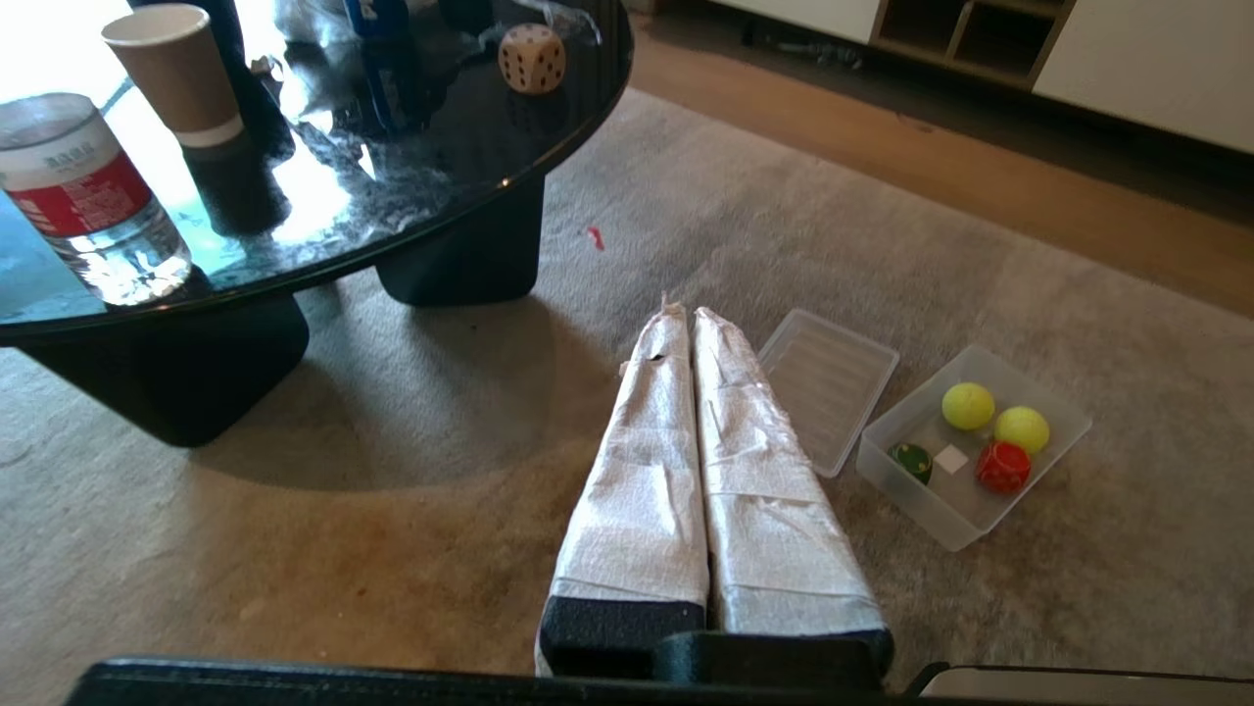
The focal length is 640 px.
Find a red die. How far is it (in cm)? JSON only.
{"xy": [1003, 467], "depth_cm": 80.1}
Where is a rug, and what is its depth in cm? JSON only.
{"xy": [341, 537], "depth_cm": 78.6}
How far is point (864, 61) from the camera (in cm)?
165.7
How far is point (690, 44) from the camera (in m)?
1.740
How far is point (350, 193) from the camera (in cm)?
52.1
